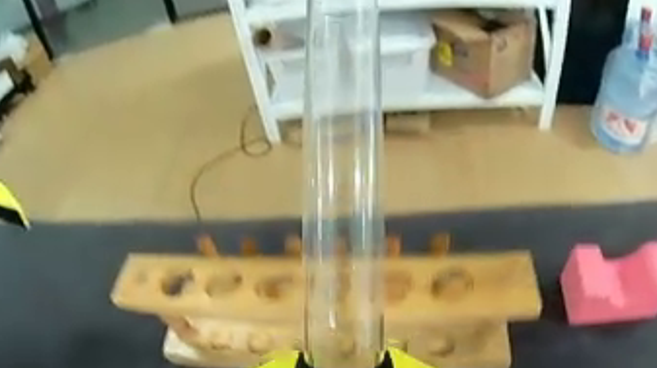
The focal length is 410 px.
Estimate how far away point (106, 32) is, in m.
2.999
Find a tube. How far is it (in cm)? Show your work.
Pixel: (342, 226)
Edge pixels: (306, 306), (380, 305)
Apparent span = sqrt((380 - 306)^2 + (306 - 305)^2) = 74 px
True span: about 2.1 cm
Distance = focal length * true span / apparent span = 410 * 2.1 / 74 = 11.6 cm
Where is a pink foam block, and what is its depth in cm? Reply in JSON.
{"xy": [628, 287], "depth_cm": 24.5}
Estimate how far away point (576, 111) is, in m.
1.618
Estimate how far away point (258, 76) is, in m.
1.462
